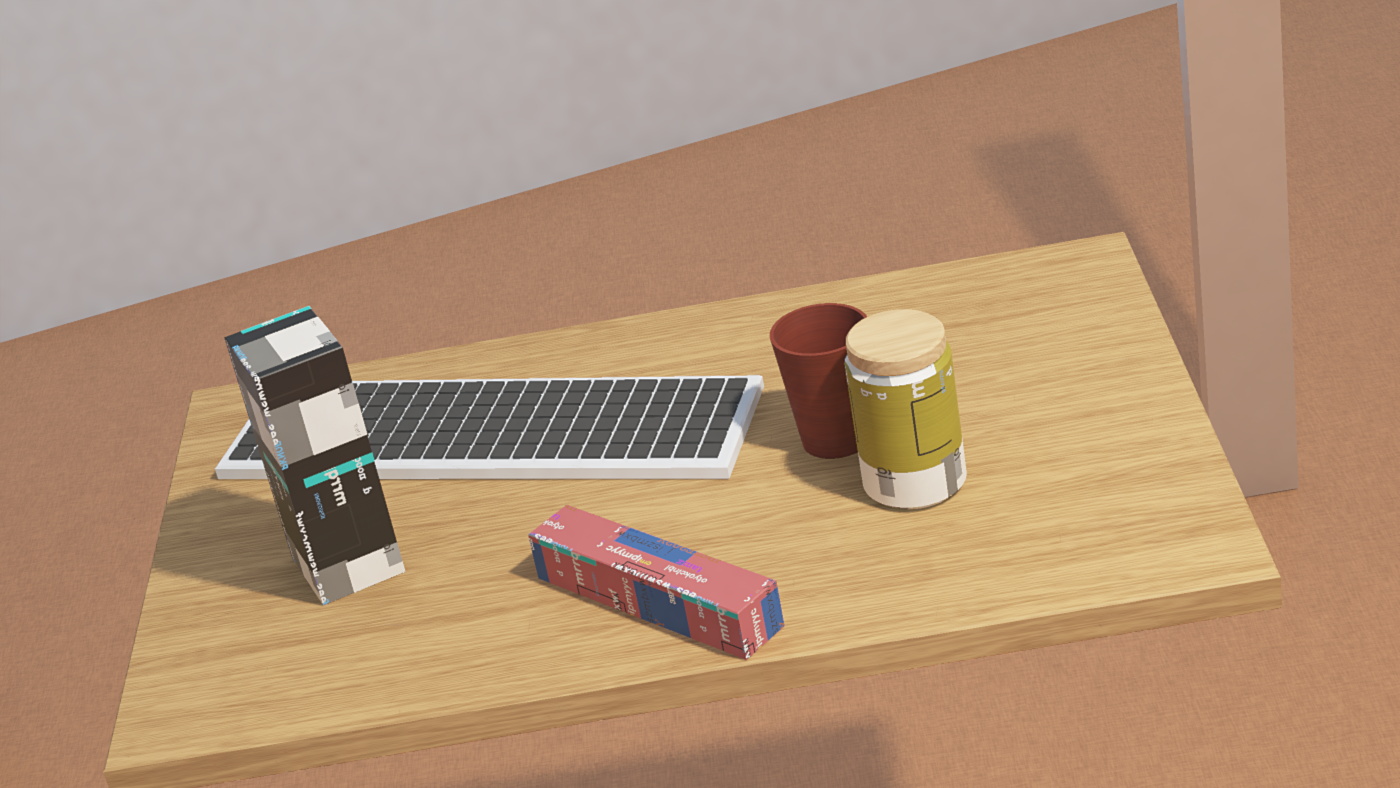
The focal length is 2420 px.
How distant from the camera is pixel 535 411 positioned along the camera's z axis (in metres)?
1.96

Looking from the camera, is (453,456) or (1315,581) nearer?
(453,456)

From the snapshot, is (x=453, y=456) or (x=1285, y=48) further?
(x=1285, y=48)

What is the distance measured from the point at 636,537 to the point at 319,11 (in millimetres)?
2671

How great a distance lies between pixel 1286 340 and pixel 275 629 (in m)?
1.80

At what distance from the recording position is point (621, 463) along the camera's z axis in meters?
1.88

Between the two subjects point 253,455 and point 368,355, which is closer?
point 253,455

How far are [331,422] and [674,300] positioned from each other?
2.34 meters

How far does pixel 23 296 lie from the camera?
4300mm

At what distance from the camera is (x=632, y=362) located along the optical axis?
2033 mm

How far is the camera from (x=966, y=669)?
3115 mm

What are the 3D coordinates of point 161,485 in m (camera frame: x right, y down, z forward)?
(-0.852, 0.145, 3.823)

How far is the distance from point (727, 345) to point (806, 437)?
0.20m

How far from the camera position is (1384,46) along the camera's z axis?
4436 mm

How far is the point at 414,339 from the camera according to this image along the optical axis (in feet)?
13.42

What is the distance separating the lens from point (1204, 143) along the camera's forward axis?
3041 mm

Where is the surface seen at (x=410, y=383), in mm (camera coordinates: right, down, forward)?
(-243, -9, 2029)

